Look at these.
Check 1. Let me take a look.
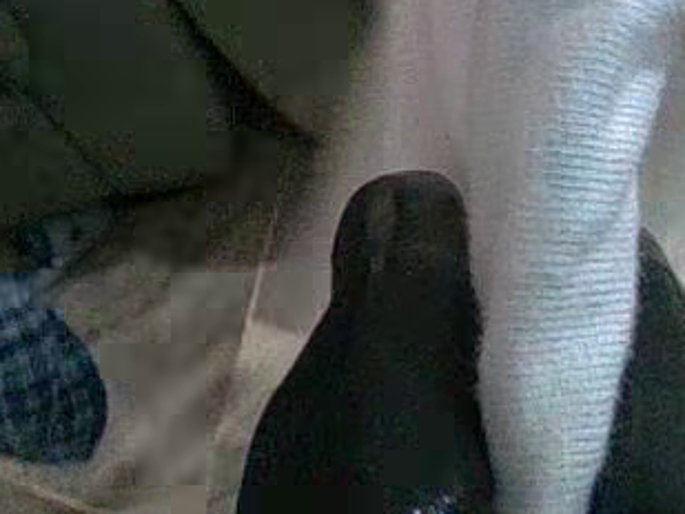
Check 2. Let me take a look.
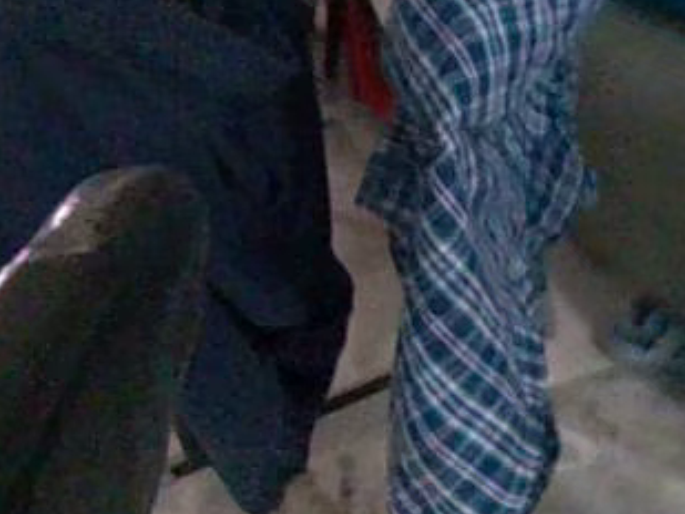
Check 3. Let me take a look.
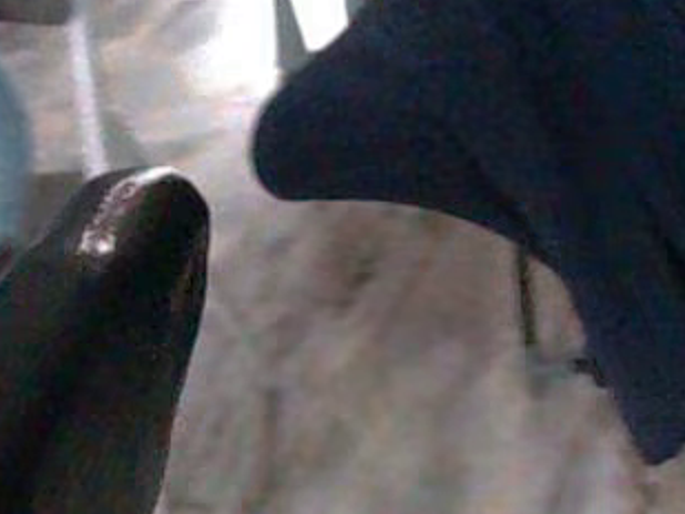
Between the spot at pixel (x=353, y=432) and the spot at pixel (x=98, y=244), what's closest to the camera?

spot at pixel (x=98, y=244)

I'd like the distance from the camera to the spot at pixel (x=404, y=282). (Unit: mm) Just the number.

1095

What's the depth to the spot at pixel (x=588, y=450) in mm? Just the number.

882

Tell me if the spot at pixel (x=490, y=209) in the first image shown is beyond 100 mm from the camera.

Nope.

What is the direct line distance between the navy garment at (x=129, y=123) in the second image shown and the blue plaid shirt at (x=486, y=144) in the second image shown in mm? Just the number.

169

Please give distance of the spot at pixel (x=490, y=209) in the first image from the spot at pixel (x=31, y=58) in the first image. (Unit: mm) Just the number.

861

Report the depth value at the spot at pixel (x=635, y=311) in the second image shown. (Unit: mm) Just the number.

1037

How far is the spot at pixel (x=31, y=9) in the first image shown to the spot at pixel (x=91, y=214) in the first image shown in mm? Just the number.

306

